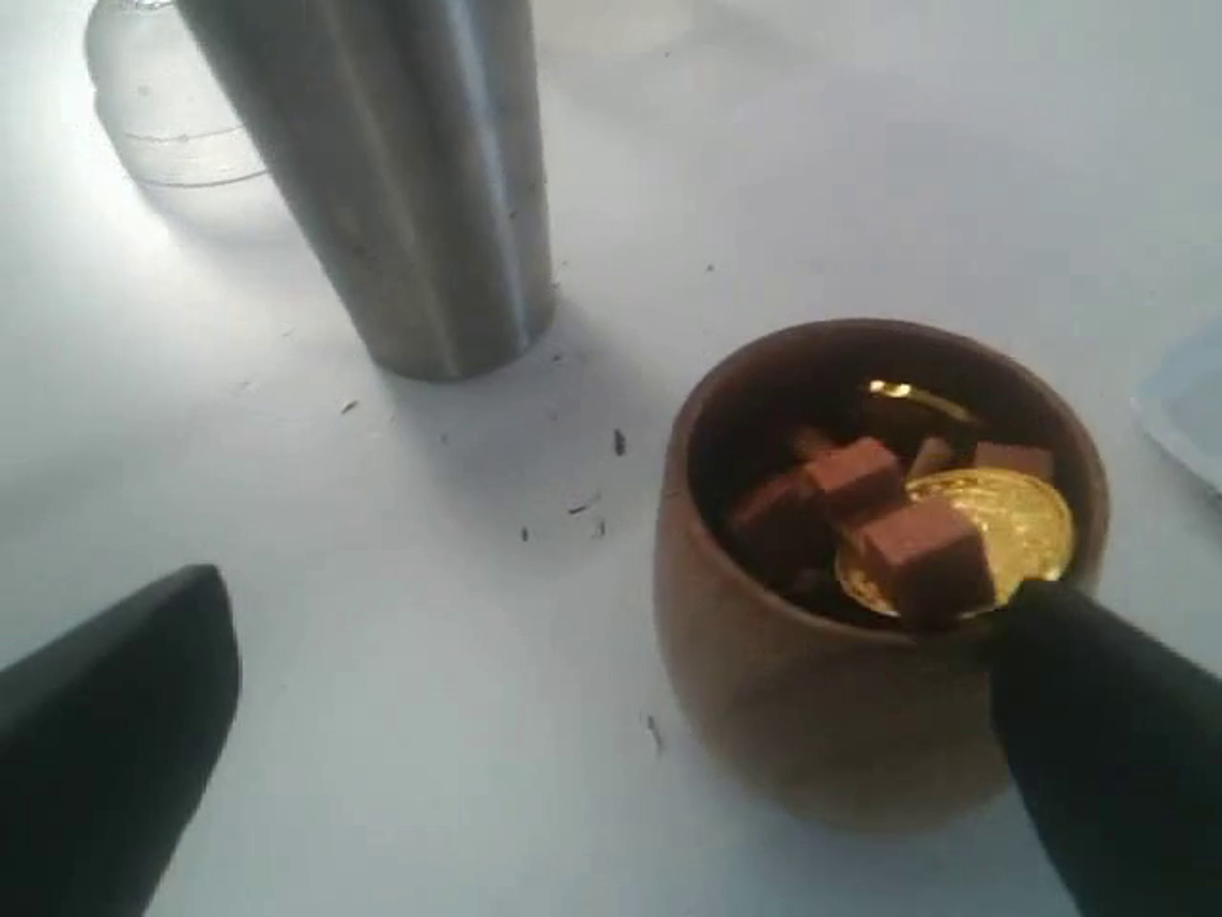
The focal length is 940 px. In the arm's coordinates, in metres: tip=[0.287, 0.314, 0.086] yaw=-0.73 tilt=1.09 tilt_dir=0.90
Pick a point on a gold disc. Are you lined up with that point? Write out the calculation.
Gold disc: at (1020, 512)
Where the gripper would land if lowered vertically: (657, 872)
Error right in the picture: about 0.057 m
Error up in the picture: about 0.024 m
Picture right, in the arm's axes = (cos(yaw), sin(yaw)) = (cos(-0.73), sin(-0.73)) = (0.745, -0.667)
Picture up, in the arm's axes = (-sin(yaw), cos(yaw)) = (0.667, 0.745)
Move = error right * picture right + error up * picture up = 0.057 * (0.745, -0.667) + 0.024 * (0.667, 0.745) = (0.058, -0.020) m
Target = tip + move = (0.287, 0.314) + (0.058, -0.020) = (0.345, 0.294) m
Distance to move = sqrt(0.058^2 + (-0.020)^2) = 0.061 m
Lined up (within 0.02 m)? 0.061 >= 0.02, so no
